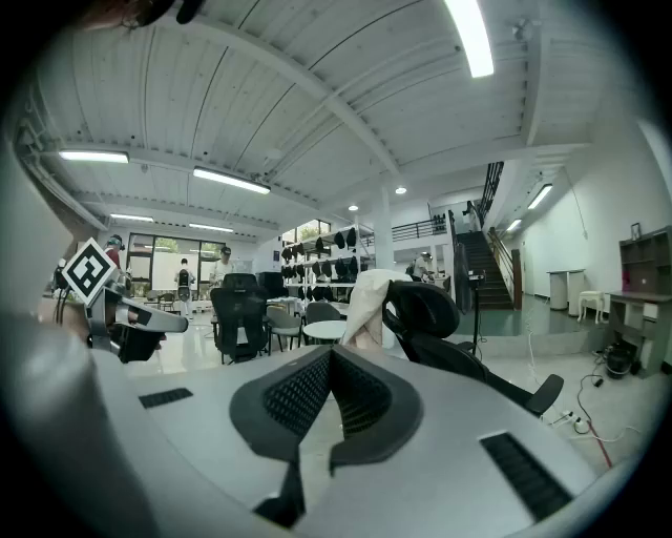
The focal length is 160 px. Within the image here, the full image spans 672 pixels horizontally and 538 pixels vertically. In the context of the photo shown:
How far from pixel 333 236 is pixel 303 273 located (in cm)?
90.3

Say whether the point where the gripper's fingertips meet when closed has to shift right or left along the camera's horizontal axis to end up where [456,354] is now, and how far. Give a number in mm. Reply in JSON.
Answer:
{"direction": "right", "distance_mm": 251}

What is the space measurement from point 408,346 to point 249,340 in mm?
1456

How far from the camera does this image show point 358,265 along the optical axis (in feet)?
7.008

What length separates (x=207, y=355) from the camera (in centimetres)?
183.4

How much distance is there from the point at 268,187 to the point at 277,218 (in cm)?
226.4

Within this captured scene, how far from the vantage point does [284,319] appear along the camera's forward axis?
1812mm

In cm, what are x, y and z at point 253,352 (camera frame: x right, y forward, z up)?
(-78.8, 132.7, -82.4)

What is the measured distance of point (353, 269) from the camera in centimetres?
218.5

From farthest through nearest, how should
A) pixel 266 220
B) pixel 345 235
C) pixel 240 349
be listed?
pixel 266 220
pixel 345 235
pixel 240 349

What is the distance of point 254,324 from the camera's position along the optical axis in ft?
4.602

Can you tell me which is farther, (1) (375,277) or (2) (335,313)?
(2) (335,313)

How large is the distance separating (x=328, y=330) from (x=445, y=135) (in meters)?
2.772

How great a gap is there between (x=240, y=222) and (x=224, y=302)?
147.58 inches

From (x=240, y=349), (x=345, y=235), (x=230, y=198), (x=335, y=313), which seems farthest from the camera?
(x=230, y=198)

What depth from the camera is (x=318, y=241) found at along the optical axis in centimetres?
267.2

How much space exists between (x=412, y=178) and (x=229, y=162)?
293.7cm

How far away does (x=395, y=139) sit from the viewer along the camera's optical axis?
5.701 feet

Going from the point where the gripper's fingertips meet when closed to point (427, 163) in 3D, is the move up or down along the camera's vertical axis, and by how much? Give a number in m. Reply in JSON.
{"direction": "up", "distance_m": 1.644}

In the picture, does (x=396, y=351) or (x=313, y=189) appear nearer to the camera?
(x=396, y=351)

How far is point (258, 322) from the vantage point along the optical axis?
1.425 meters

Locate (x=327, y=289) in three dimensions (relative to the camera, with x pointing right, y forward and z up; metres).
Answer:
(-0.135, 2.530, -0.361)

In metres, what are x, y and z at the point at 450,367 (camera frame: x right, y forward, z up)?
(0.247, 0.263, -0.215)

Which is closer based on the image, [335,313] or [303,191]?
[335,313]

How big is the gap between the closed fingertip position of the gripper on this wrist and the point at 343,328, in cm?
130.5

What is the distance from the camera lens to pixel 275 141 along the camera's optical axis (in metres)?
1.738

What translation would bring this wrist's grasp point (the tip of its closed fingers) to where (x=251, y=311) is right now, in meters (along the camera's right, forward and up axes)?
(-0.785, 1.266, -0.367)
